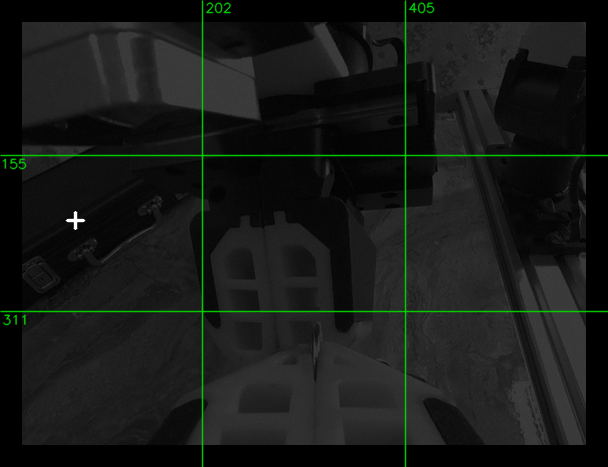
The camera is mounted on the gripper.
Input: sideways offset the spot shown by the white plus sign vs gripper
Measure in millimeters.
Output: 275 mm left.
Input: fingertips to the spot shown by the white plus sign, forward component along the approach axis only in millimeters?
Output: About 293 mm along the axis.
